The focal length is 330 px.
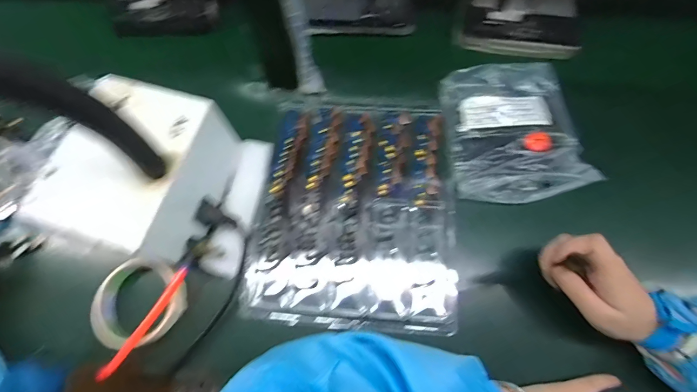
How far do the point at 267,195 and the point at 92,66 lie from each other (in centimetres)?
42.4

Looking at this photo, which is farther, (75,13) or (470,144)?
(75,13)

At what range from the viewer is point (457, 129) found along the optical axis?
404 mm

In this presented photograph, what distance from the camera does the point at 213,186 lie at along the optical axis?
38.3 cm

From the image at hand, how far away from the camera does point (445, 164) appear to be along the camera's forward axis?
1.304ft

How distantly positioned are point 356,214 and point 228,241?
0.144m

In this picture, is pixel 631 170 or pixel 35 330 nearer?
pixel 35 330

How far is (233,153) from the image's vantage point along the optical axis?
398mm

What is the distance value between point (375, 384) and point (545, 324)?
0.654 ft

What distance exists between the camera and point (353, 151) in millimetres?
403

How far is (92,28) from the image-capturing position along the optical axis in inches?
20.76

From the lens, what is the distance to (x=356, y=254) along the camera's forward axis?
0.370m

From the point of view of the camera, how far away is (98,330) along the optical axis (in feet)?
1.087

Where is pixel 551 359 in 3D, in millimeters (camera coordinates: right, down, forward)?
(207, 167, 351)

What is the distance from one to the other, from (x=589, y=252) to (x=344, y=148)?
25.8 cm

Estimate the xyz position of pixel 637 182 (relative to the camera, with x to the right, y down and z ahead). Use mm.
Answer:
(701, -33, 838)

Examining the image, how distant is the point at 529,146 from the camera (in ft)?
1.299

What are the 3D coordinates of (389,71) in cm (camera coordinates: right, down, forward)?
(6.6, -20.5, 54.6)

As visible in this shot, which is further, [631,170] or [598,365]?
[631,170]

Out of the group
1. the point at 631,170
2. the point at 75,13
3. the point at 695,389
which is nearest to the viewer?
the point at 695,389

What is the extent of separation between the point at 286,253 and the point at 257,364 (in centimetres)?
11.7

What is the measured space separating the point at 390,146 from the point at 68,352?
0.514 meters

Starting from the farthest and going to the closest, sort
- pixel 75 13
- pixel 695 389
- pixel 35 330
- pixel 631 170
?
pixel 631 170
pixel 75 13
pixel 35 330
pixel 695 389
